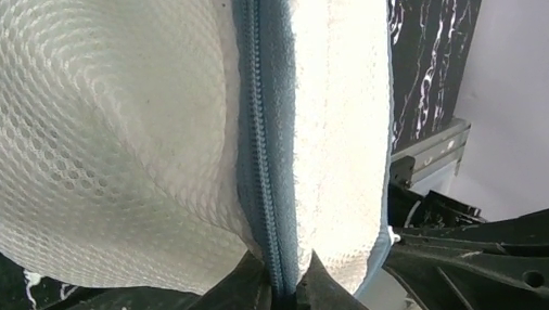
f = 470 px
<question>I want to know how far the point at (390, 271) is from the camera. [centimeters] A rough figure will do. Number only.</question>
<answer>24</answer>
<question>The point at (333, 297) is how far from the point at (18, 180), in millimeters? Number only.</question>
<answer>118</answer>
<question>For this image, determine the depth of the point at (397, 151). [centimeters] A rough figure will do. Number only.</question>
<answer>57</answer>
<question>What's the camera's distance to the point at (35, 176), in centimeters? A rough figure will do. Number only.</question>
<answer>15</answer>
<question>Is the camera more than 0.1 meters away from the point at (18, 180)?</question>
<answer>yes</answer>
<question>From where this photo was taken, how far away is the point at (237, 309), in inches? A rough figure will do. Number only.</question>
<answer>3</answer>
